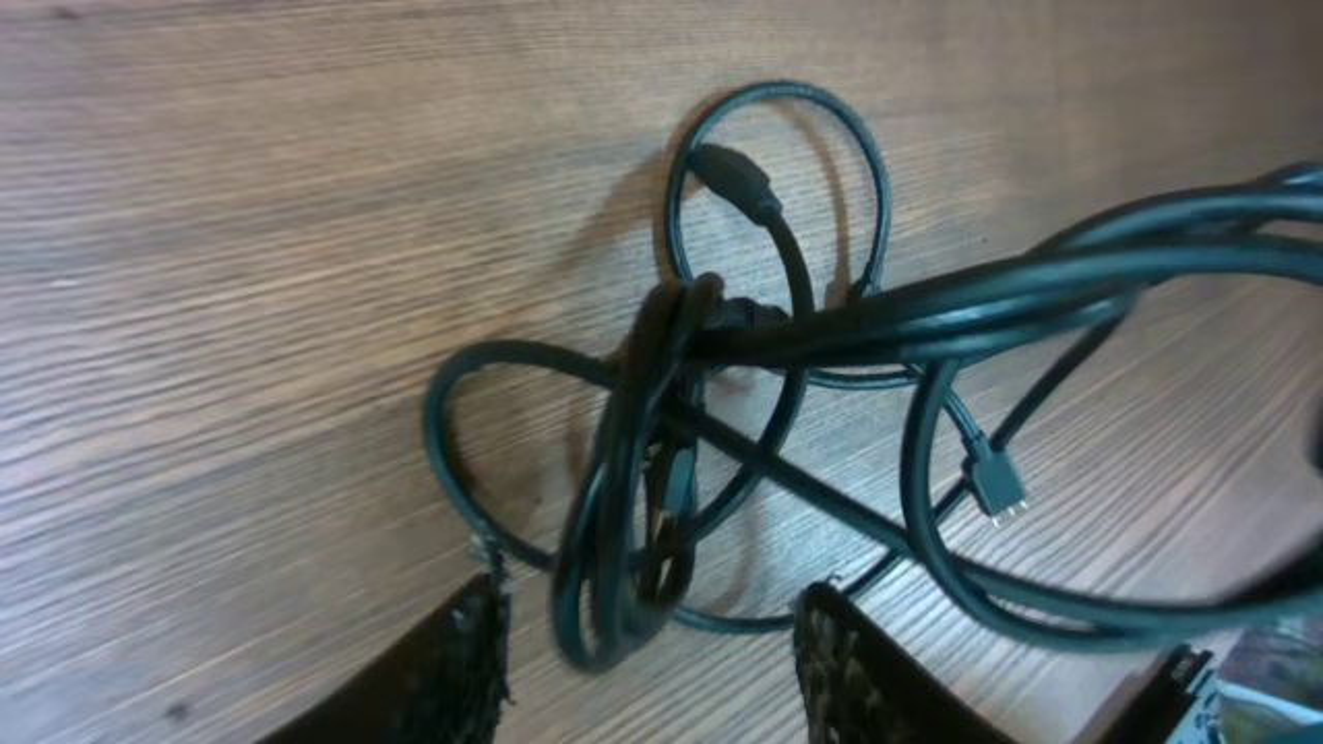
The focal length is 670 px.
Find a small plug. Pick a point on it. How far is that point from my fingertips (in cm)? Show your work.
Where the fingertips would meet: pixel (656, 611), depth ≈ 9.5 cm
Small plug: pixel (724, 166), depth ≈ 23.3 cm
Ahead = object depth - fingertip depth = 23.3 - 9.5 = 13.8 cm
Right of the fingertips ≈ 2.2 cm
Down from the fingertips ≈ -10.6 cm
Straight-line distance = sqrt(ahead^2 + right^2 + down^2) = sqrt(13.8^2 + 2.2^2 + (-10.6)^2) = 17.5 cm
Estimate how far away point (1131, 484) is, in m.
0.428
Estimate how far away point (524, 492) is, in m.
0.207
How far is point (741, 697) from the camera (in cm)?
25.9
